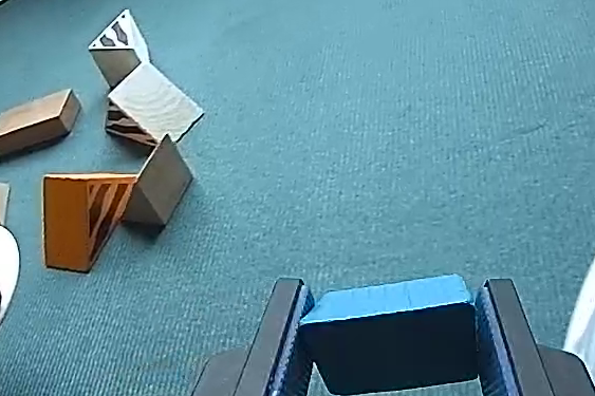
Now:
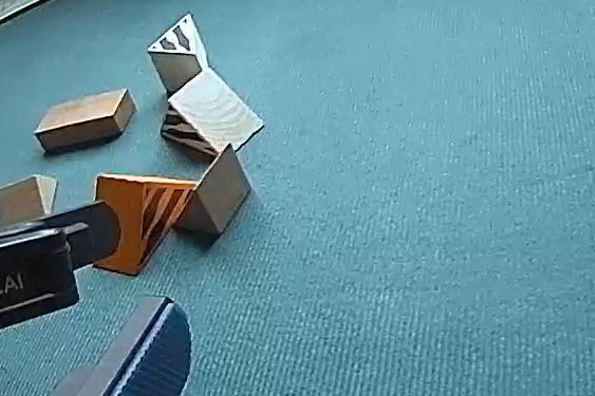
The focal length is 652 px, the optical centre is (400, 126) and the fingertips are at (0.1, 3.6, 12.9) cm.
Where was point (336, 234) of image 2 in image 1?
[276, 216]
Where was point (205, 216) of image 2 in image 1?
[148, 208]
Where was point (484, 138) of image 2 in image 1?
[418, 109]
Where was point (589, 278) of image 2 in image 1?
[525, 241]
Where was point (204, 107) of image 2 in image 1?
[144, 100]
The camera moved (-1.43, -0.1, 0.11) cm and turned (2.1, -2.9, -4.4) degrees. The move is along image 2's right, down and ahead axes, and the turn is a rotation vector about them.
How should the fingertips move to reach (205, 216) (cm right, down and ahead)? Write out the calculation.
In image 1: (148, 208)
Lens distortion: too large to triangulate
Estimated depth: about 26.0 cm
Right of the camera: about -8.1 cm
Down from the camera: about 3.7 cm
Offset = (right, down, depth) - fingertips = (-8.1, 3.7, 26.0) - (0.1, 3.6, 12.9) = (-8.2, 0.1, 13.1) cm
Between the fingers? no
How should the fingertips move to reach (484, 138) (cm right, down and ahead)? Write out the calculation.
In image 1: (418, 109)
Lens distortion: small
With the camera's turn undone = (418, 109) rotated by (-2.1, 2.9, 4.4) degrees = (451, 136)
Disparity in x = 451 - 484 = -33 px
Pixels from centre = 451 - 400 = 51 px
Depth = (focal length * move right - pixels from centre * move ahead) / disparity = (652 * (-1.43) - 51 * 0.11) / (-33) = (-932.36 - 5.61) / (-33) = -937.97 / (-33) = 28.4 cm
Right of the camera = (x - centre x) * depth / focal length = (484 - 400) * 28.4 / 652 = 3.7 cm
Down from the camera = (y - centre y) * depth / focal length = (138 - 126) * 28.4 / 652 = 0.5 cm
Offset = (right, down, depth) - fingertips = (3.7, 0.5, 28.4) - (0.1, 3.6, 12.9) = (3.6, -3.1, 15.5) cm
Between the fingers? no
